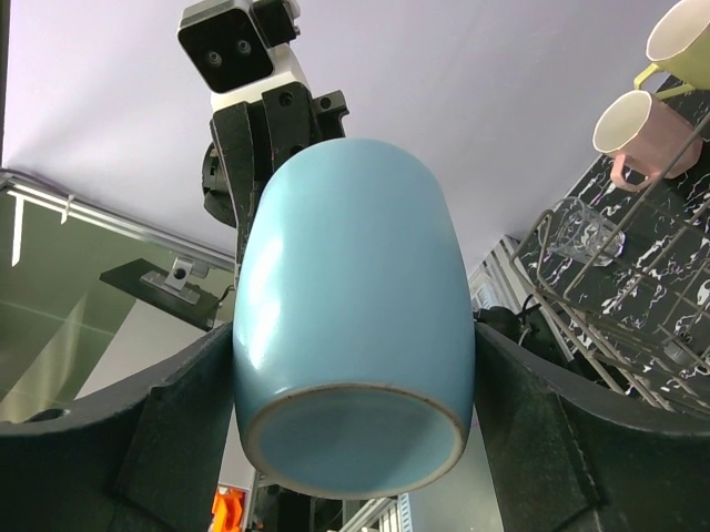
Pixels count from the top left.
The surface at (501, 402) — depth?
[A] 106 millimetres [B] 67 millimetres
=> A
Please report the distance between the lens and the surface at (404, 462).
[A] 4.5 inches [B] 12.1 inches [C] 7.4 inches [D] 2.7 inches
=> A
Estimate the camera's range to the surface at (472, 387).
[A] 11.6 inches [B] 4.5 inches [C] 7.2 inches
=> B
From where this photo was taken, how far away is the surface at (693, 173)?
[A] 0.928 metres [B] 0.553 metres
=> B
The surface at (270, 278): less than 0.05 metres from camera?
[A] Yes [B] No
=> B
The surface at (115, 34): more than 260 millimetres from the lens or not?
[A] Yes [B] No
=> A
